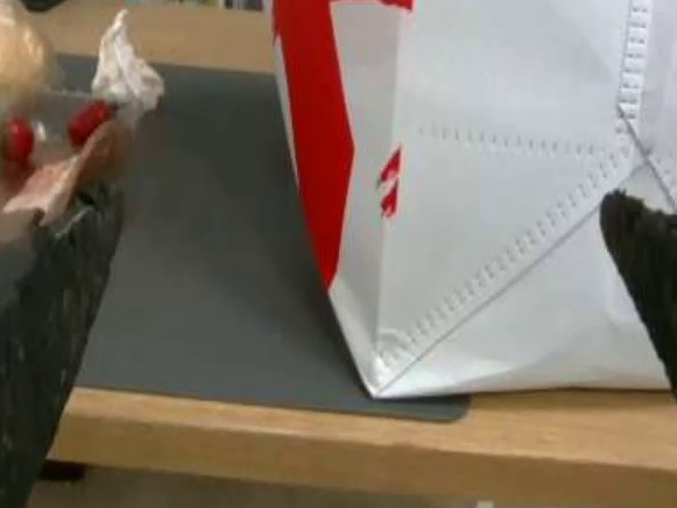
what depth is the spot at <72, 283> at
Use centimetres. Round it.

Estimated at 10 cm.

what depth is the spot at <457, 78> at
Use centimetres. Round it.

Estimated at 23 cm.

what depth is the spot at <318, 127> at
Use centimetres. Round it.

Estimated at 27 cm.

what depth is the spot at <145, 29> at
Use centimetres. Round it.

Estimated at 67 cm.

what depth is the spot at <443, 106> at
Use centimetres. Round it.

Estimated at 23 cm.

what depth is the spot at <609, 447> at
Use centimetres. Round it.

Estimated at 26 cm.

